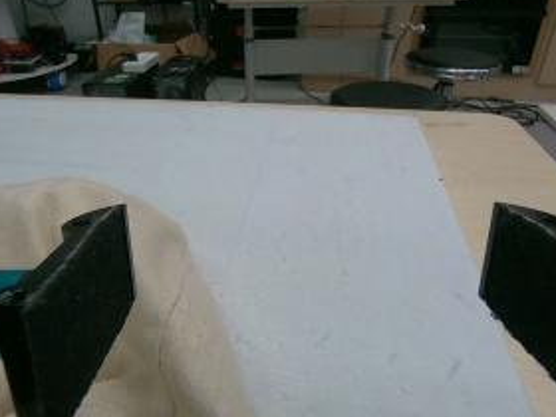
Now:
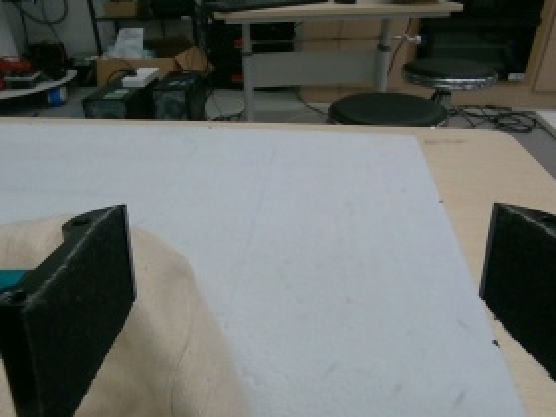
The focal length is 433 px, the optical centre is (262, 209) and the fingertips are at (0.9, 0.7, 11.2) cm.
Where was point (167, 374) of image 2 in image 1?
[156, 329]
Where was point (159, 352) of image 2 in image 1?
[148, 307]
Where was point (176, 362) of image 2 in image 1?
[166, 318]
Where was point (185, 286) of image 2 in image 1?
[178, 251]
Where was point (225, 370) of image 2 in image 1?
[216, 334]
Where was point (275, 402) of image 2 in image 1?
[267, 368]
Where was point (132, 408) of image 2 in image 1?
[121, 368]
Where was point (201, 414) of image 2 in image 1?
[189, 368]
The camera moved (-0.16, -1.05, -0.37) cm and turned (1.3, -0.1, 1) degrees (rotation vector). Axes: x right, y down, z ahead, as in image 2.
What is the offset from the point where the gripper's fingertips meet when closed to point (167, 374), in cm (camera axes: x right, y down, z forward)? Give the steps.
Same point in image 1: (156, 329)
Lens distortion: small
Without the rotation = (156, 329) rotated by (-1.3, 0.1, -1) degrees = (158, 341)
Shift in y = 341 - 374 = -33 px
Pixels from centre = 341 - 209 = 132 px
Depth = (focal length * move down - pixels from centre * move ahead) / shift = (433 * (-1.05) - 132 * (-0.37)) / (-33) = (-454.65 - (-48.84)) / (-33) = -405.81 / (-33) = 12.3 cm
Right of the camera = (x - centre x) * depth / focal length = (167 - 262) * 12.3 / 433 = -2.7 cm
Down from the camera = (y - centre y) * depth / focal length = (374 - 209) * 12.3 / 433 = 4.7 cm
From the fingertips = (right, down, depth) - fingertips = (-2.7, 4.7, 12.3) - (0.9, 0.7, 11.2) = (-3.6, 4.0, 1.1) cm
Would closing now pinch that exact spot? no
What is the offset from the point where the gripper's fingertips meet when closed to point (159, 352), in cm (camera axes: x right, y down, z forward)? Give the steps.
Same point in image 1: (148, 307)
Lens distortion: small
Without the rotation = (148, 307) rotated by (-1.3, 0.1, -1) degrees = (150, 319)
Shift in y = 319 - 352 = -33 px
Pixels from centre = 319 - 209 = 110 px
Depth = (focal length * move down - pixels from centre * move ahead) / shift = (433 * (-1.05) - 110 * (-0.37)) / (-33) = (-454.65 - (-40.7)) / (-33) = -413.95 / (-33) = 12.5 cm
Right of the camera = (x - centre x) * depth / focal length = (159 - 262) * 12.5 / 433 = -3.0 cm
Down from the camera = (y - centre y) * depth / focal length = (352 - 209) * 12.5 / 433 = 4.1 cm
From the fingertips = (right, down, depth) - fingertips = (-3.0, 4.1, 12.5) - (0.9, 0.7, 11.2) = (-3.9, 3.4, 1.3) cm
Would closing now pinch that exact spot? no
